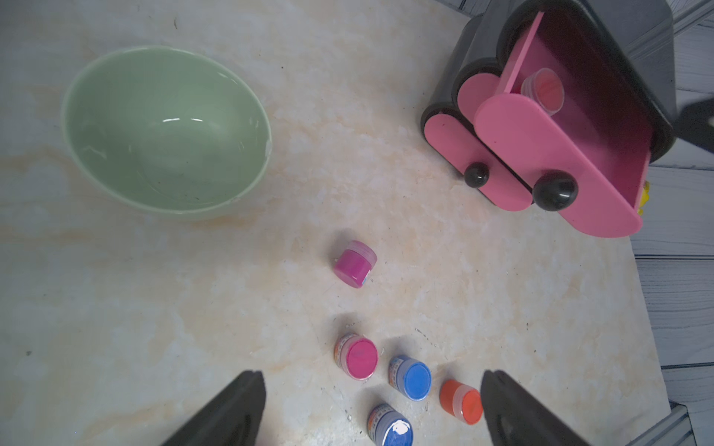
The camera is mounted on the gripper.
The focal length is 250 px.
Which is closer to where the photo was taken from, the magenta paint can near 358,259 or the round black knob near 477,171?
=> The magenta paint can.
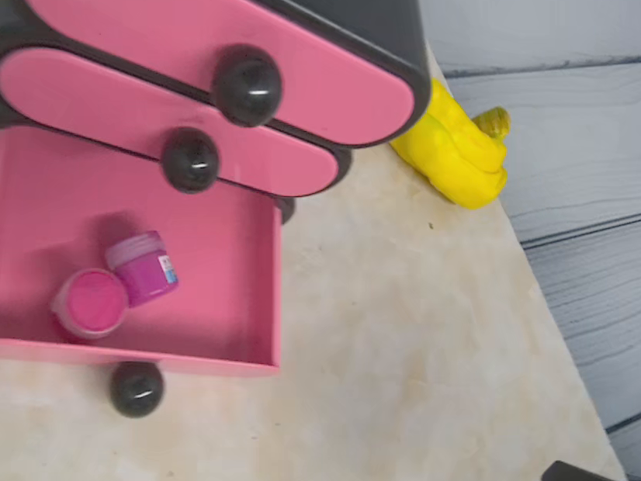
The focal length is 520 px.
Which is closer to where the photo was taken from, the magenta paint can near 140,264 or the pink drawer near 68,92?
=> The pink drawer.
